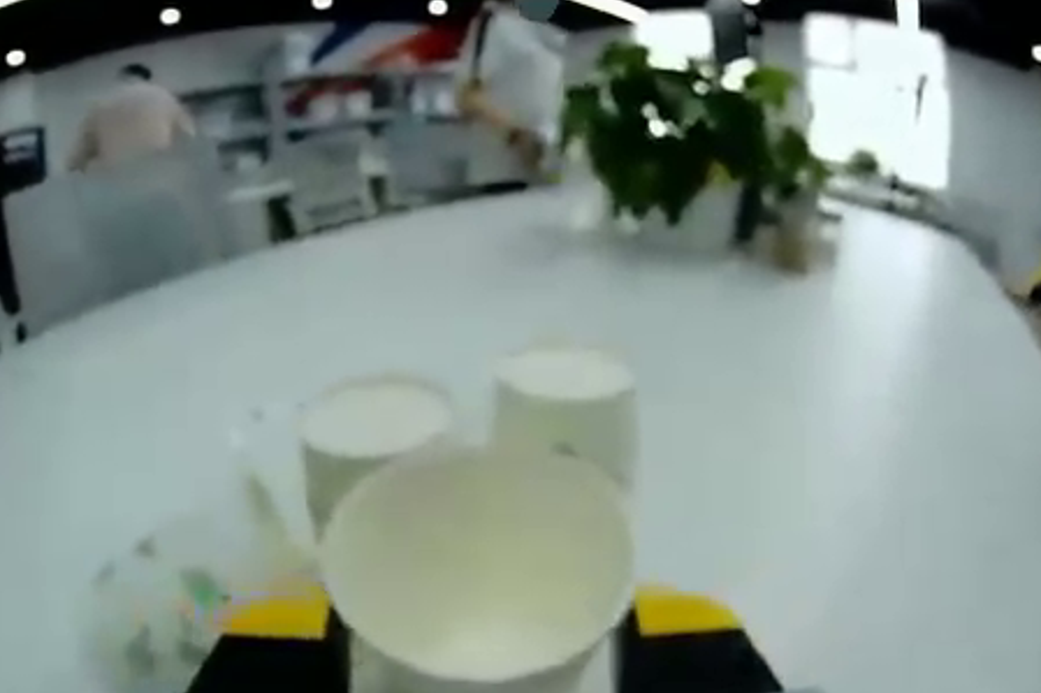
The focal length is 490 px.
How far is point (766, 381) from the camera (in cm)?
31.1
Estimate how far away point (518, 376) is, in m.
0.171
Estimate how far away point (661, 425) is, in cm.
27.9
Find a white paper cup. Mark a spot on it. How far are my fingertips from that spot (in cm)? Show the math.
Where the fingertips would meet: pixel (456, 572), depth ≈ 12.4 cm
White paper cup: pixel (564, 397), depth ≈ 15.8 cm
Forward = object depth - fingertip depth = 15.8 - 12.4 = 3.4 cm
Right of the fingertips ≈ 3.4 cm
Down from the fingertips ≈ -4.5 cm
Distance = sqrt(forward^2 + right^2 + down^2) = sqrt(3.4^2 + 3.4^2 + (-4.5)^2) = 6.6 cm
